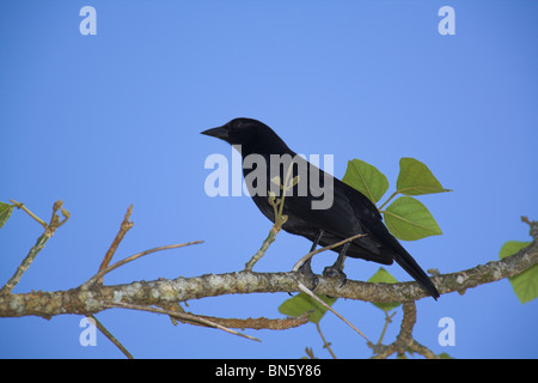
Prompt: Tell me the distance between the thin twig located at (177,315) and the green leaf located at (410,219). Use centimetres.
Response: 32.3 cm.

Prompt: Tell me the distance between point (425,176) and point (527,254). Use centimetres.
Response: 14.9 cm.

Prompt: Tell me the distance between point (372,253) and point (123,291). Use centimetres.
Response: 39.6 cm.

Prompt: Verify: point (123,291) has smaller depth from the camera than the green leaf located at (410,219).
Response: Yes.

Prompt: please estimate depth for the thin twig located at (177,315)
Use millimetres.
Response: 614 mm.

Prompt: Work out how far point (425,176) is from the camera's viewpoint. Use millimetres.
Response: 817 mm.

